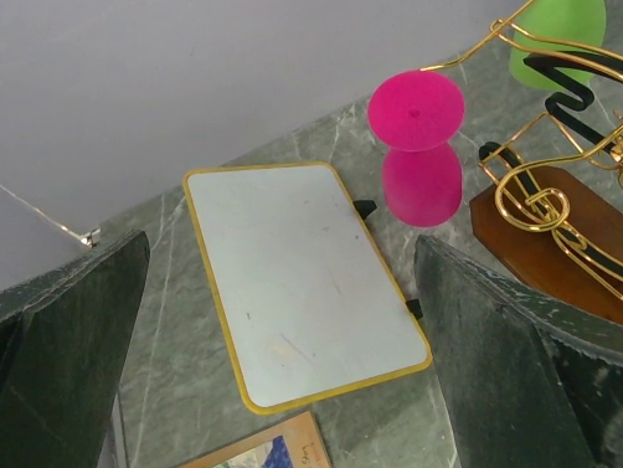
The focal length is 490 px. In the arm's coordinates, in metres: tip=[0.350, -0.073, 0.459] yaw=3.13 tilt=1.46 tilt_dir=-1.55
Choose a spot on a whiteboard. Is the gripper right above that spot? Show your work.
Whiteboard: at (319, 325)
Spot straight below the gripper: (407, 429)
Gap right in the image ≈ -0.071 m
Gap up in the image ≈ 0.089 m
Image right, in the arm's axes = (cos(yaw), sin(yaw)) = (cos(3.13), sin(3.13)) = (-1.000, 0.012)
Image up, in the arm's axes = (-sin(yaw), cos(yaw)) = (-0.012, -1.000)
Move = gap right × image right + gap up × image up = -0.071 × (-1.000, 0.012) + 0.089 × (-0.012, -1.000) = (0.070, -0.090) m
New position = tip + move = (0.350, -0.073) + (0.070, -0.090) = (0.420, -0.163) m
Distance to move = √(0.070² + (-0.090)²) = 0.114 m
Lined up (within 0.02 m)? 0.114 ≥ 0.02, so no
